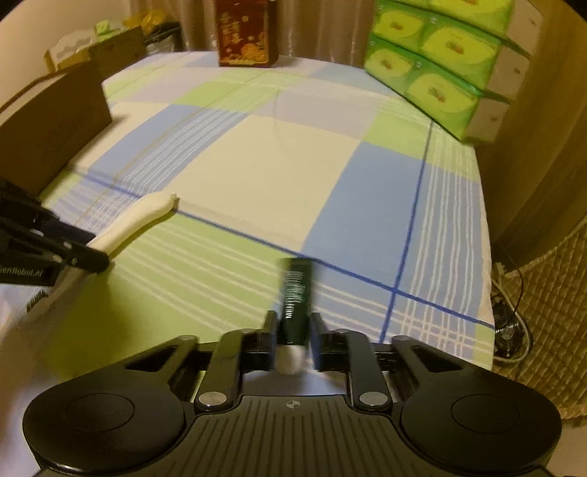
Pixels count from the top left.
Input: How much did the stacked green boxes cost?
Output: Can't tell from the photo
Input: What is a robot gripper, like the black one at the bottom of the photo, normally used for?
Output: It is normally used for grasping and holding objects.
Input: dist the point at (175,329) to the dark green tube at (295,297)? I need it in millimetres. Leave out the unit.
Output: 86
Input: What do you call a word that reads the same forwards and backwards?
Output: A palindrome
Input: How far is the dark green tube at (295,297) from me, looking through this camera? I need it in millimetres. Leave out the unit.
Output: 138
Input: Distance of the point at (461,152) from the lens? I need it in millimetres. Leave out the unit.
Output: 289
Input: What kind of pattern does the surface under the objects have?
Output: It has a checked pattern of large blue, green and cream blocks.
